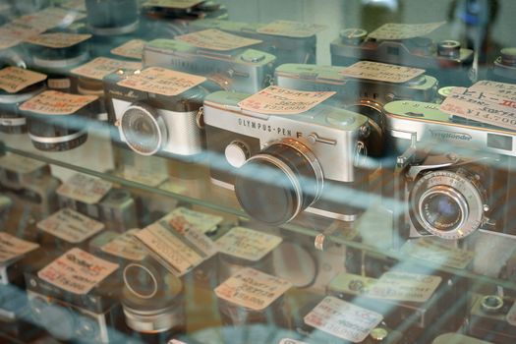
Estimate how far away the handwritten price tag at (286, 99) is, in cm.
95.2
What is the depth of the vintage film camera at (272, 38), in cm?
104.0
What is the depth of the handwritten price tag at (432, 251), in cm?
95.0
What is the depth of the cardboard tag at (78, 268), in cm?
118.6
